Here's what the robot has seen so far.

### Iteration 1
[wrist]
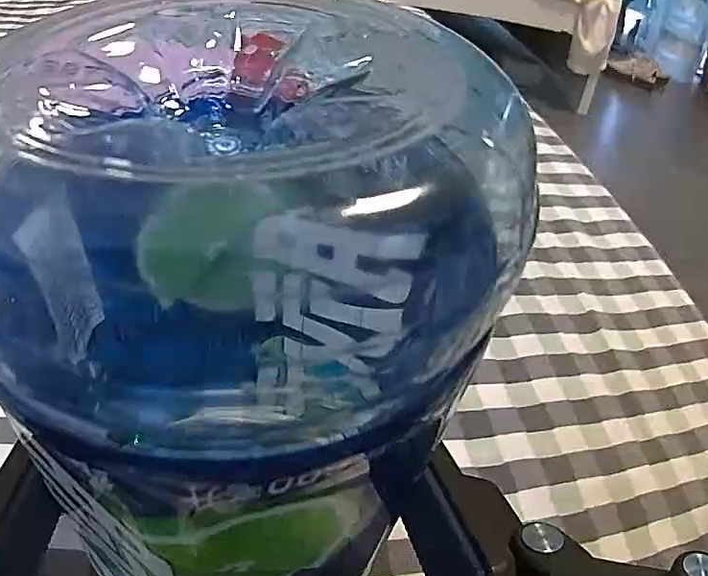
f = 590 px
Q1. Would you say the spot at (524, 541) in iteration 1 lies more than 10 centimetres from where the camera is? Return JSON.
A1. {"estimate": false}


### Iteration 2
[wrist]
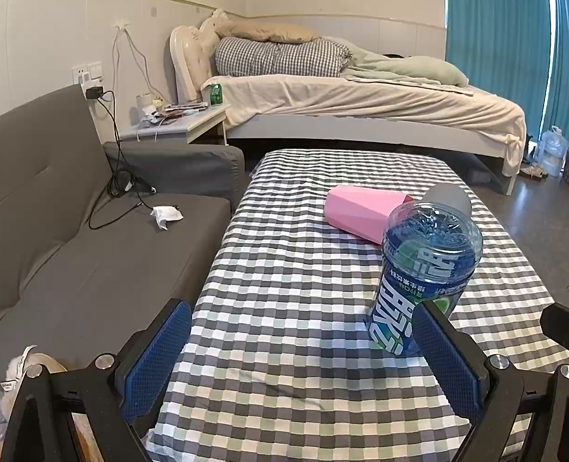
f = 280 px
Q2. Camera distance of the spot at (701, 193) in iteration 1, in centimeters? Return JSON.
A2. {"estimate_cm": 154.9}

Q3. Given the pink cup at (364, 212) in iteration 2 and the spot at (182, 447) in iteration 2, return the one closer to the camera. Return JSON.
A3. {"estimate": "spot at (182, 447) in iteration 2"}

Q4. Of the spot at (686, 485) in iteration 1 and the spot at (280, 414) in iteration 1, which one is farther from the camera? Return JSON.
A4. {"estimate": "spot at (686, 485) in iteration 1"}

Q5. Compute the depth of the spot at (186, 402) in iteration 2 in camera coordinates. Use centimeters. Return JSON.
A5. {"estimate_cm": 17.4}

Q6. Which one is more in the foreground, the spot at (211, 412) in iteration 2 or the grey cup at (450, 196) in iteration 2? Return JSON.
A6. {"estimate": "spot at (211, 412) in iteration 2"}

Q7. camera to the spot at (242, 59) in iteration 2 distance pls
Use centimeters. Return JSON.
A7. {"estimate_cm": 147.8}

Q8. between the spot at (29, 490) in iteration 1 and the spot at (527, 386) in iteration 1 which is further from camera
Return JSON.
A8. {"estimate": "spot at (527, 386) in iteration 1"}

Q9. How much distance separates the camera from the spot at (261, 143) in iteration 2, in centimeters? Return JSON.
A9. {"estimate_cm": 165.6}

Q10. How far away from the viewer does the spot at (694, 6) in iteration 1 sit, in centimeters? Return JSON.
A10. {"estimate_cm": 210.5}

